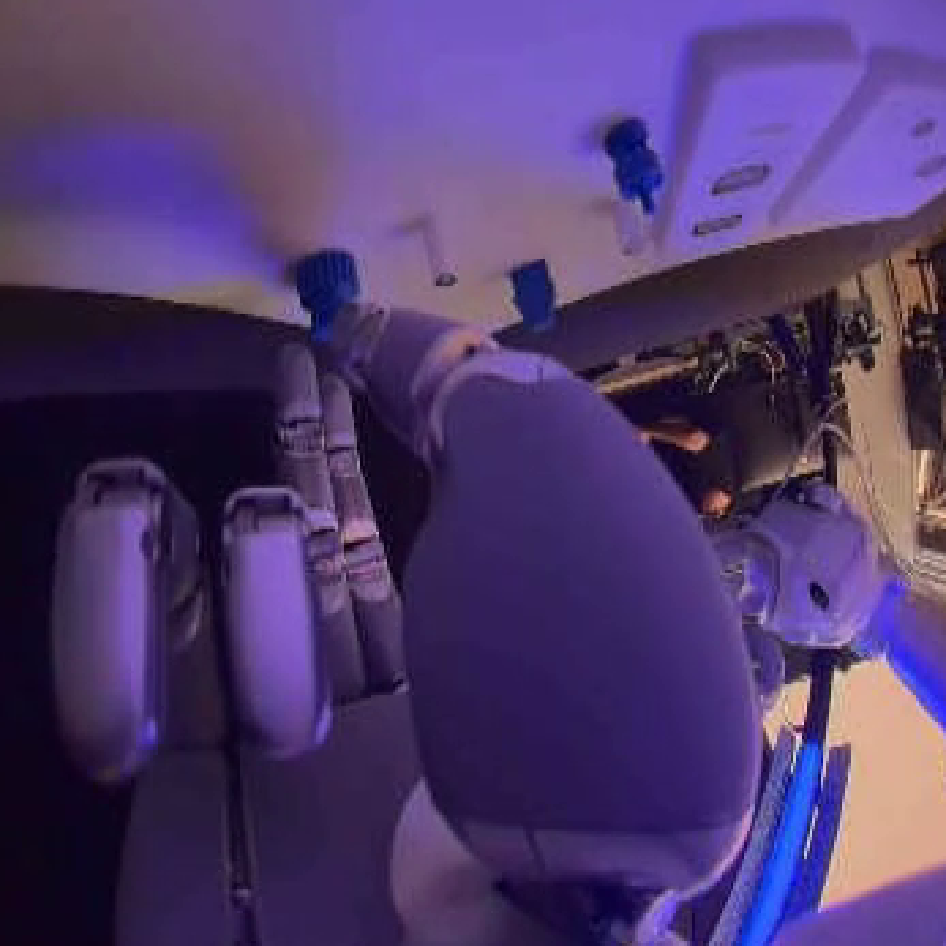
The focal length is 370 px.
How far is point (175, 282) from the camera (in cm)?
9.6
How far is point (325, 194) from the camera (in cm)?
8.7
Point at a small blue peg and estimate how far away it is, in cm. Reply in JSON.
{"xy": [328, 276], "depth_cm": 11.3}
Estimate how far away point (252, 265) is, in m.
0.10
